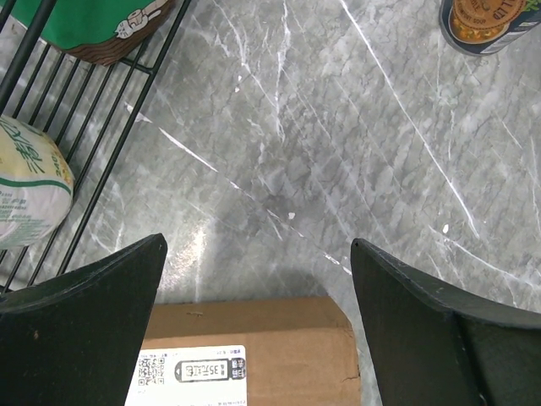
If the can at <478, 27> slides right in the image, does the sideways gap between it and the white label at <198, 375> get smaller?
[1] no
[2] yes
1
Using top-left origin pixel coordinates, which of the white label at <198, 375> or the can at <478, 27> has the maximum vertical coordinate?
[1] the white label
[2] the can
1
With only leftward moves allowed in the camera's view, which of the can at <478, 27> or the white label at <198, 375> should be moved to close the gap between them?
[1] the white label
[2] the can
2
